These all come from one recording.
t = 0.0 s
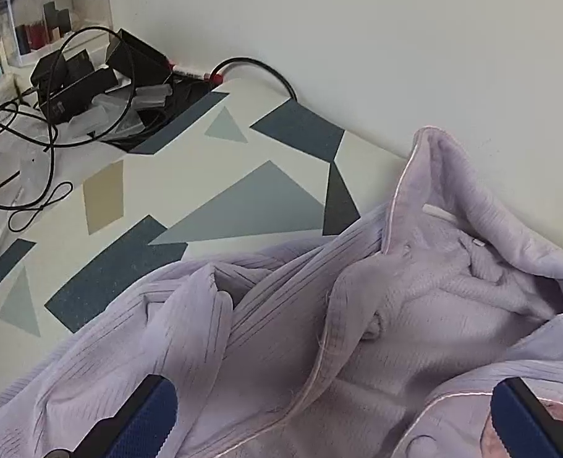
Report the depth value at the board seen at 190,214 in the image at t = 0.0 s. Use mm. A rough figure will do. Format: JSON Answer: {"value_mm": 338}
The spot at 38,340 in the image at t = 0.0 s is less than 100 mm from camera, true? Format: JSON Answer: {"value": false}
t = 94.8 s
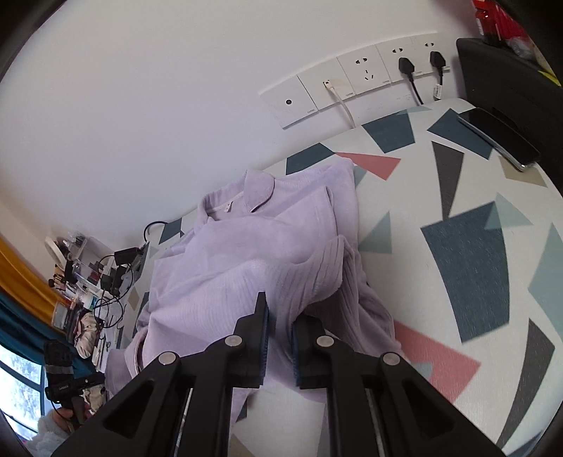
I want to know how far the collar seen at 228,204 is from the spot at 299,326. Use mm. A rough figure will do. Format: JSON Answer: {"value_mm": 393}
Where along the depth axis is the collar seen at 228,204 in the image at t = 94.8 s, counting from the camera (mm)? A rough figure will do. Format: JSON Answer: {"value_mm": 450}
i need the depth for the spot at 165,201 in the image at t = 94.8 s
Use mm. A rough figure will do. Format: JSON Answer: {"value_mm": 562}
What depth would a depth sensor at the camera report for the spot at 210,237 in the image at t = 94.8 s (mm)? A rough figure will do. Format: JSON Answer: {"value_mm": 332}
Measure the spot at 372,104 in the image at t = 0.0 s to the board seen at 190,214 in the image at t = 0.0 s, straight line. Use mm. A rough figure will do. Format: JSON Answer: {"value_mm": 226}
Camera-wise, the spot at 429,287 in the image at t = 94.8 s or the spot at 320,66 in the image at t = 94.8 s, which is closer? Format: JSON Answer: {"value": "spot at 429,287 in the image at t = 94.8 s"}
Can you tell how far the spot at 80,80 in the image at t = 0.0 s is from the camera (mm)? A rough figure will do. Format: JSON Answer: {"value_mm": 440}
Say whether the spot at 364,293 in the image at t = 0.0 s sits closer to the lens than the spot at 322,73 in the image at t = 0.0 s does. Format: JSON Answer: {"value": true}
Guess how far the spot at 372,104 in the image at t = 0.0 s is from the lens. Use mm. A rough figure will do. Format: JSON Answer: {"value_mm": 396}
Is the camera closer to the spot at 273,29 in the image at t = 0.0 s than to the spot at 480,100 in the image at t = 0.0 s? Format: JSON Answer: {"value": false}
